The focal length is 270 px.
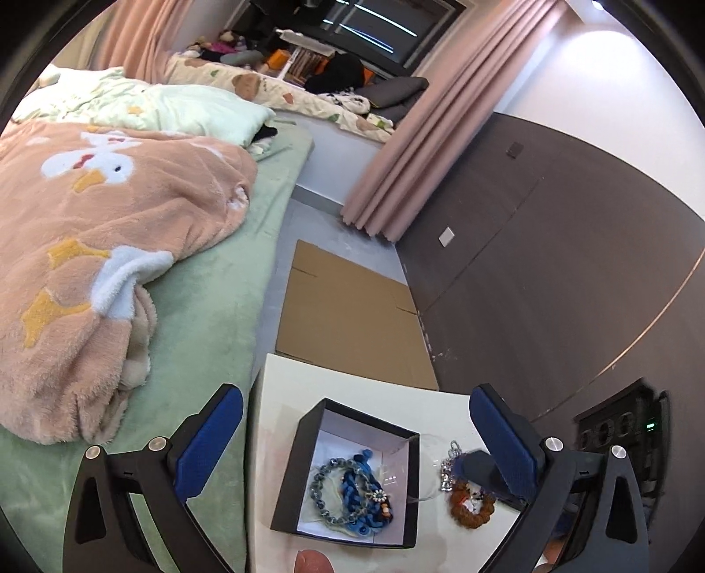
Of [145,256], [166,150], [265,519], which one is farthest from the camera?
[166,150]

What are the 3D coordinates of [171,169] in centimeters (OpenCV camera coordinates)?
(-25.0, -18.6, 27.1)

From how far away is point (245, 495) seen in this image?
0.181 metres

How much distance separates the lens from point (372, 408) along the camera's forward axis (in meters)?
0.302

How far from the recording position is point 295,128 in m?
1.136

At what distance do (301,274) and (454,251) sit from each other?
29.12 inches

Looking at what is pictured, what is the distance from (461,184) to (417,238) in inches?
17.11

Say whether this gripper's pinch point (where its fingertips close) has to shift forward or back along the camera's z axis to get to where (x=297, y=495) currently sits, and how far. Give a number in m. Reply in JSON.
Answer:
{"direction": "forward", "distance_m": 0.020}

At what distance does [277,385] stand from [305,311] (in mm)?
739

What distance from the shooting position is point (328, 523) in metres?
0.178

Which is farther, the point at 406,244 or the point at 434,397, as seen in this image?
the point at 406,244

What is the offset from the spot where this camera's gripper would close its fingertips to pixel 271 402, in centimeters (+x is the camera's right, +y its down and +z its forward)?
(-8.1, 5.8, 11.3)

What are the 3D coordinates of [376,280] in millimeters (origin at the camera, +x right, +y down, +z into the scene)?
(114, -132, 1392)

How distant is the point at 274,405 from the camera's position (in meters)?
0.243

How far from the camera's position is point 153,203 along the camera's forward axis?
0.240 m

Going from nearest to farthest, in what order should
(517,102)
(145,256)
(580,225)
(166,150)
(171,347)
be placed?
1. (145,256)
2. (171,347)
3. (166,150)
4. (580,225)
5. (517,102)

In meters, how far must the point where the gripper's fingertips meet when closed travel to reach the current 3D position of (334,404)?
0.098

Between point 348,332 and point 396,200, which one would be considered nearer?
point 348,332

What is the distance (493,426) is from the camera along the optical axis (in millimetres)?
82

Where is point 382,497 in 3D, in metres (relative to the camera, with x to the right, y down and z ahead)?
(0.025, 0.175, 0.204)

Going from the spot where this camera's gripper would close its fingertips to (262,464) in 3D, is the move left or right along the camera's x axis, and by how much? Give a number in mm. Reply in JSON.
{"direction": "left", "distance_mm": 79}

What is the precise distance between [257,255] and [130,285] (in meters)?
0.231

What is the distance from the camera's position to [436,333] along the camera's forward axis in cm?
118.9

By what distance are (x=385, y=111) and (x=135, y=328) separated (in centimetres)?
173.7

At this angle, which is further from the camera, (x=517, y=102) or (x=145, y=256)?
(x=517, y=102)

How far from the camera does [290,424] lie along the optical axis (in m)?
0.238

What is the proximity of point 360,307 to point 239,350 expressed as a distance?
0.914 m
